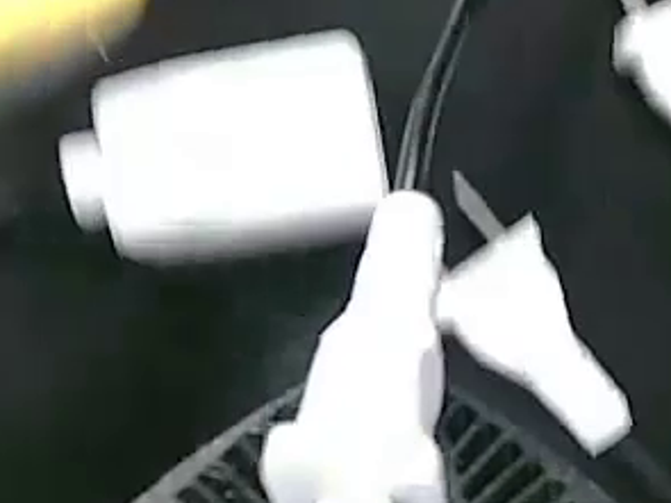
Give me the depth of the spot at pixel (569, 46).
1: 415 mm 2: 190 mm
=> 2
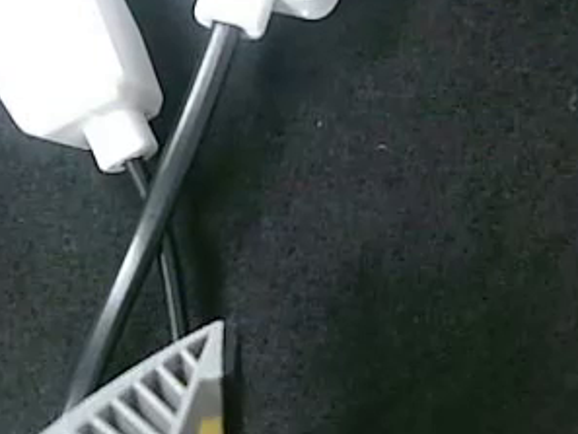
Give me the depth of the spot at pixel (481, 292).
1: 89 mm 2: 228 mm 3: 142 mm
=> 3
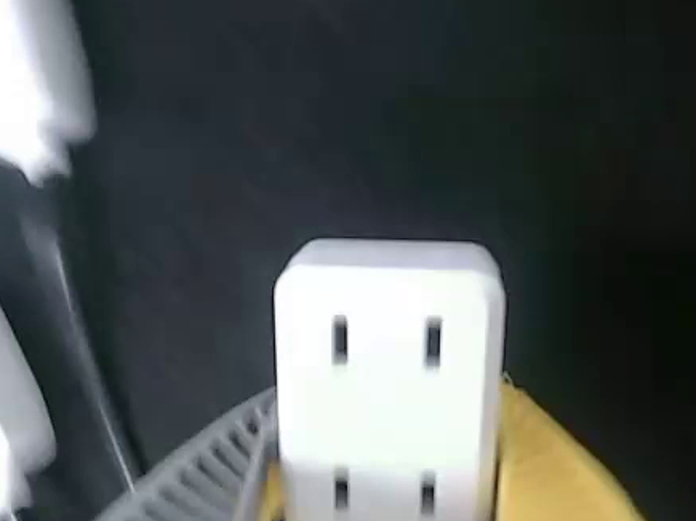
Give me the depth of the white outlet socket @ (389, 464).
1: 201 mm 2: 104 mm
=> 2
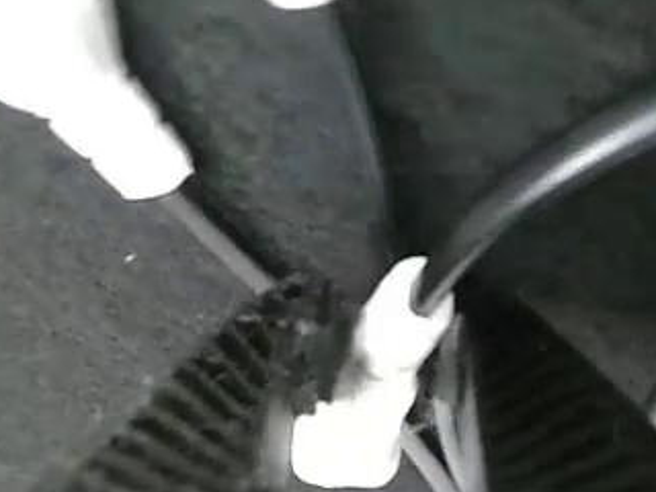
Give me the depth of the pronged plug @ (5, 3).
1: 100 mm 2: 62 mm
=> 1
